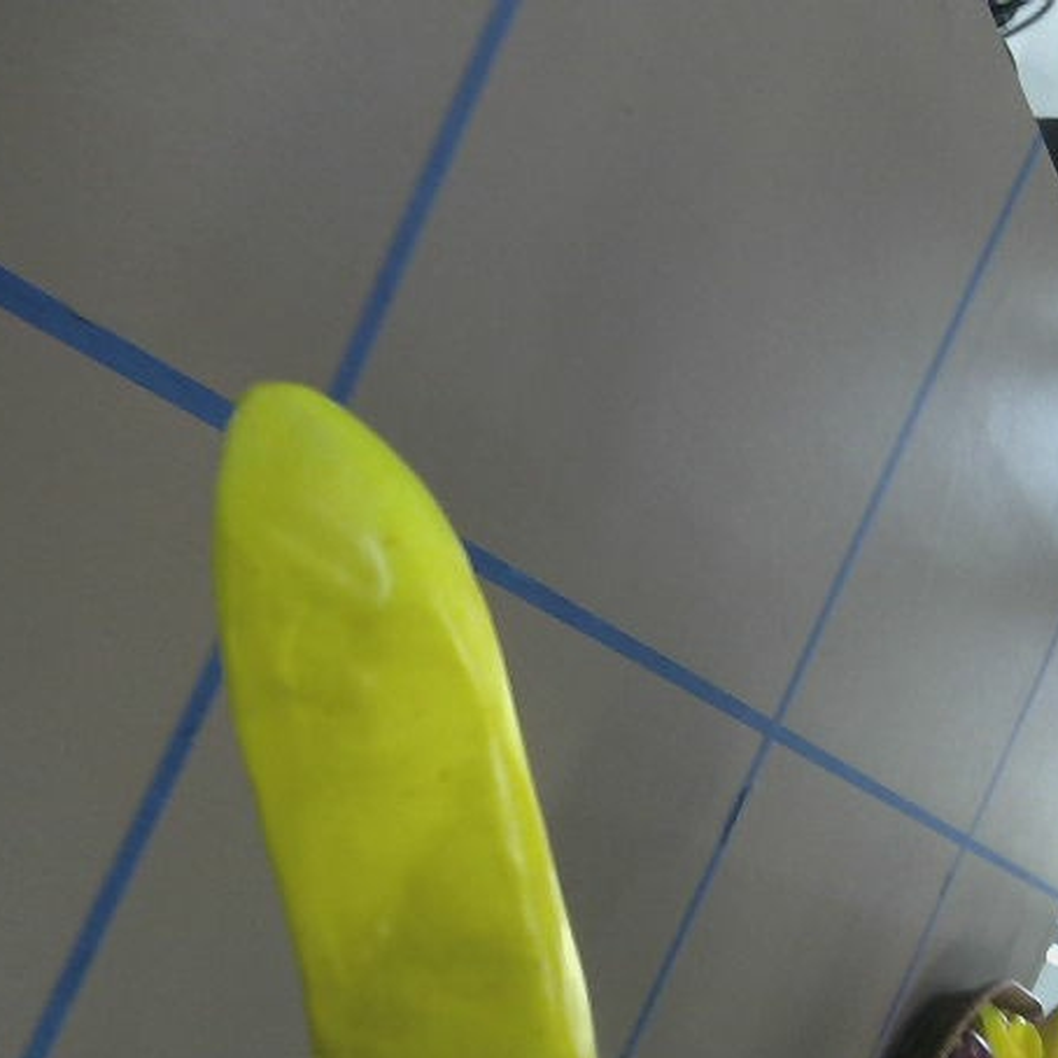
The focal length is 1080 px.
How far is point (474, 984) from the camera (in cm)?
14.2
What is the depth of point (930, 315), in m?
0.632
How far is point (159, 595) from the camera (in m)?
0.358
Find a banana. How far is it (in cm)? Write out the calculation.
Location: (448, 1007)
Opposite edges: (254, 789), (518, 732)
Size in the image = sqrt((518 - 254)^2 + (789 - 732)^2) = 270 px
Real size: about 3.8 cm
Depth = focal length * real size / size in the image = 1080 * 3.8 / 270 = 15.2 cm
